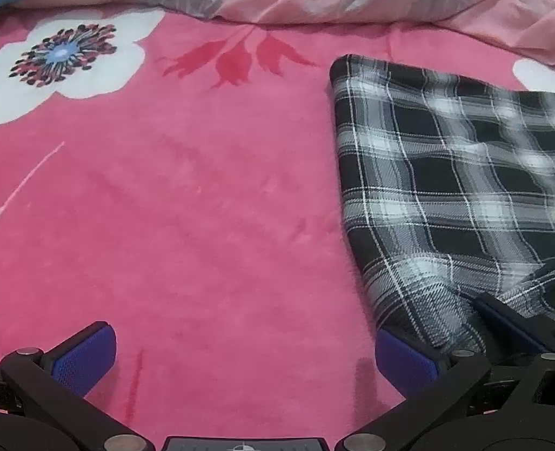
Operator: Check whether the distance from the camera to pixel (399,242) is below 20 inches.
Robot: Yes
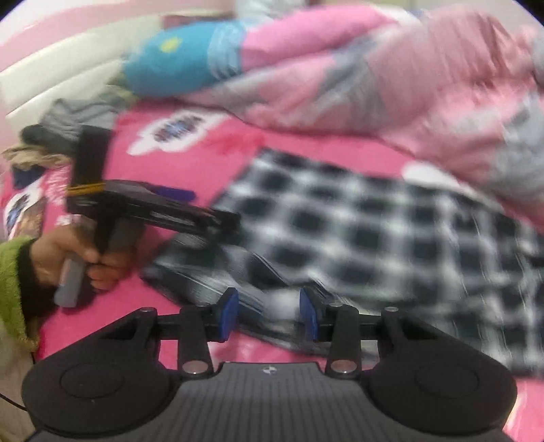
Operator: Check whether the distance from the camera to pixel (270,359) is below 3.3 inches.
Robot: No
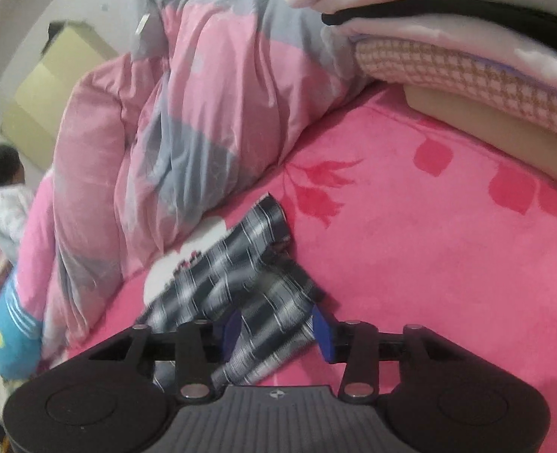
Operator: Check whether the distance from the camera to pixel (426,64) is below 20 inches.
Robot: Yes
